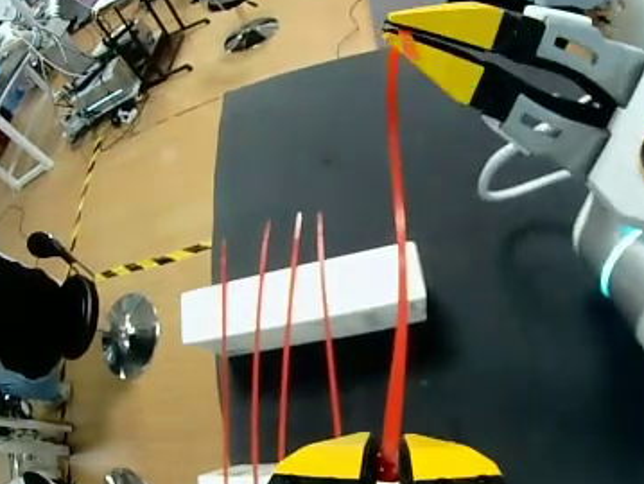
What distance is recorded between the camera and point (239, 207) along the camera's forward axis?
610 millimetres

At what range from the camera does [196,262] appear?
1576mm

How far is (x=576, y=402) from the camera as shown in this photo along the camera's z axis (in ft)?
1.170

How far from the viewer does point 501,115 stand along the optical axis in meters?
0.160

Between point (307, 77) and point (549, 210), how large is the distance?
50.4cm

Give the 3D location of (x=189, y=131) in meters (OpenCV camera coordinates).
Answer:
(-0.743, -0.604, 1.946)

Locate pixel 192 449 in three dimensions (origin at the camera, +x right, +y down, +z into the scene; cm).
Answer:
(-53.5, 77.5, 126.0)

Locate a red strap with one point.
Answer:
(400, 332)

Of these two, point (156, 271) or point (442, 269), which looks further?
point (156, 271)

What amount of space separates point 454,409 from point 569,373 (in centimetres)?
15.4

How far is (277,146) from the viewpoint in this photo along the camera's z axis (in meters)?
0.643

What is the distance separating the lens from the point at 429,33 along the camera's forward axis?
14.3 cm

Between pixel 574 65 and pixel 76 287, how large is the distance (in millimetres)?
1565

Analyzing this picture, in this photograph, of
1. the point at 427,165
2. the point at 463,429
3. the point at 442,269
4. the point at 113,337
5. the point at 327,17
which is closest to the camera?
the point at 463,429

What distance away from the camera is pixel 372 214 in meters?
0.538

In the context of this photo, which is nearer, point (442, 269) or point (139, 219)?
point (442, 269)

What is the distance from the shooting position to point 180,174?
182.3 centimetres

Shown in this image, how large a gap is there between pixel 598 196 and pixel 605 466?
39.2 centimetres
